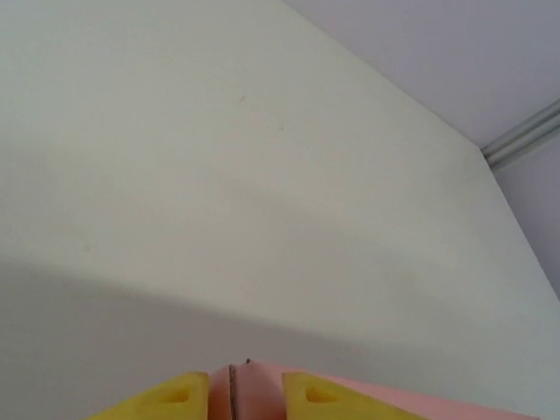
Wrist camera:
As for point (280, 342) and point (396, 299), the farther away is point (396, 299).
The depth of point (520, 350) exceeds that of point (169, 77) by 15.4cm.
Out of point (21, 165) and point (437, 308), the one further from the camera is point (437, 308).
The estimated distance from point (222, 150) to point (169, 77) is 5.7cm.
The range from the camera to point (222, 150) is 28.6cm.
The distance separating point (520, 350) and point (21, 165) is roughly 44.4cm.
